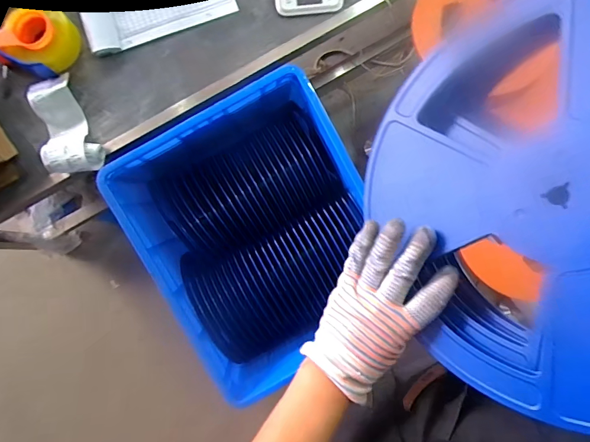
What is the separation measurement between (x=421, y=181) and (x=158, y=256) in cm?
62.0

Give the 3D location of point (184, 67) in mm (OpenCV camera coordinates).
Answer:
(-249, -347, 846)

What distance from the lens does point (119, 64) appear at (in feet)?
2.68

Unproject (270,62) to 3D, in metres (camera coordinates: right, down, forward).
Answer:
(-0.057, -0.366, 0.863)

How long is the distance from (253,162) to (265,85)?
165 mm

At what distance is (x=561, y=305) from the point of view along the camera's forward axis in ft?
0.88

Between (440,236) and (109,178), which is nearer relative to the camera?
(440,236)

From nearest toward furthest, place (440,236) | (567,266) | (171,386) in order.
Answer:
(567,266)
(440,236)
(171,386)

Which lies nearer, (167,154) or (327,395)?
(327,395)

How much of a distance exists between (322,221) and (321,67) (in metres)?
0.65

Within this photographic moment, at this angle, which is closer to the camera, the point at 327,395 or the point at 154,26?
the point at 327,395

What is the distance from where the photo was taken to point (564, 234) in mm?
267

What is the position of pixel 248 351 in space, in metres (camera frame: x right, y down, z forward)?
(-0.108, 0.306, 0.874)

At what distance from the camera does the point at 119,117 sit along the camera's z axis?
2.656 feet

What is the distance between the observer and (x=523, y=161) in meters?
0.29

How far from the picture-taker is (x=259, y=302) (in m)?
0.86

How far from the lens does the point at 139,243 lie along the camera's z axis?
0.76m

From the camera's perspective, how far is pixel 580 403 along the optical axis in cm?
26.1

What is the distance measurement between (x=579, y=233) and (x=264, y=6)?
2.535 ft

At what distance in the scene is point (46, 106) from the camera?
2.518 ft

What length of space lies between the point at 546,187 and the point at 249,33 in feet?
2.44

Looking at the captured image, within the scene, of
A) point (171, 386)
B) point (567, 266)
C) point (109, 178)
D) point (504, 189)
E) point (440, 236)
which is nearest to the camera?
point (567, 266)

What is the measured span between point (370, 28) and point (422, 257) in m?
1.15
